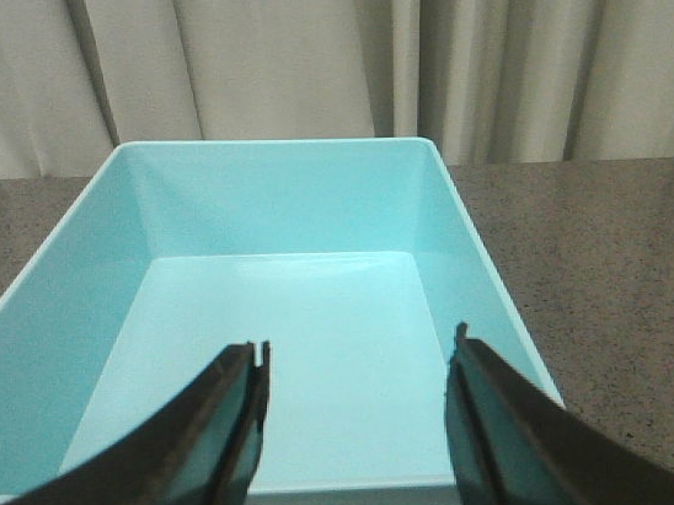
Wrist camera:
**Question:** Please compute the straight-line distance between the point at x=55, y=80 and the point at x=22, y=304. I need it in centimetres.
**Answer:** ~36 centimetres

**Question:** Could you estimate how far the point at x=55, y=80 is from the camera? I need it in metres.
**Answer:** ~0.58 metres

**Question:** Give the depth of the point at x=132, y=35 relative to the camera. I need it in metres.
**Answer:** ~0.56 metres

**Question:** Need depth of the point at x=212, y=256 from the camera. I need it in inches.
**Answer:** ~20 inches

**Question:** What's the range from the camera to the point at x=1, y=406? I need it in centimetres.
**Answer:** ~27 centimetres

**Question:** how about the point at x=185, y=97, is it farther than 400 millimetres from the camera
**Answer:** yes

